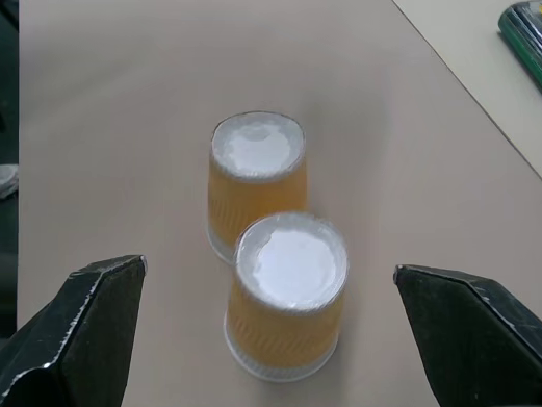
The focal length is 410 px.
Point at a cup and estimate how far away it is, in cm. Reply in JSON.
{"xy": [258, 179], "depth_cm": 21.2}
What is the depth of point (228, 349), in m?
0.247
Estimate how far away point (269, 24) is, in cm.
42.7
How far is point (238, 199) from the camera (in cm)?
22.1
